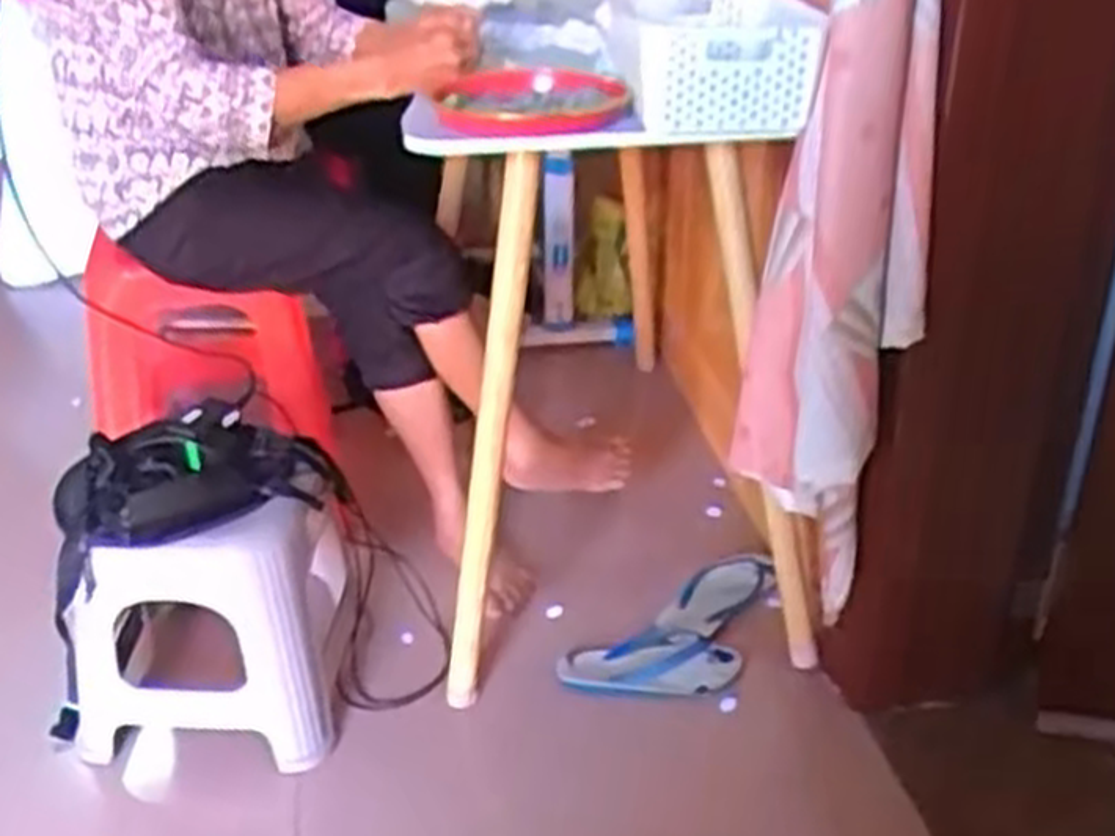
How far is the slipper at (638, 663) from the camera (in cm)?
160.6
